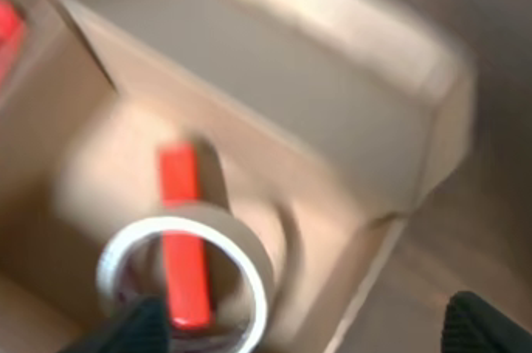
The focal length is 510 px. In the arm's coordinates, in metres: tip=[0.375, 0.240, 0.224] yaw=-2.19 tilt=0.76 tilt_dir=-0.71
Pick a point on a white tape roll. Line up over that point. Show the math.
White tape roll: at (203, 225)
Spot straight below the gripper: (270, 320)
Offset right in the picture ≈ -0.036 m
Offset up in the picture ≈ 0.044 m
Picture right, in the arm's axes = (cos(yaw), sin(yaw)) = (cos(-2.19), sin(-2.19)) = (-0.580, -0.814)
Picture up, in the arm's axes = (-sin(yaw), cos(yaw)) = (0.814, -0.580)
Move = offset right × picture right + offset up × picture up = -0.036 × (-0.580, -0.814) + 0.044 × (0.814, -0.580) = (0.057, 0.004) m
Target = tip + move = (0.375, 0.240) + (0.057, 0.004) = (0.432, 0.244) m
Length of the move = √(0.057² + 0.004²) = 0.057 m
Lined up before the move (within 0.02 m)? 0.057 ≥ 0.02, so no
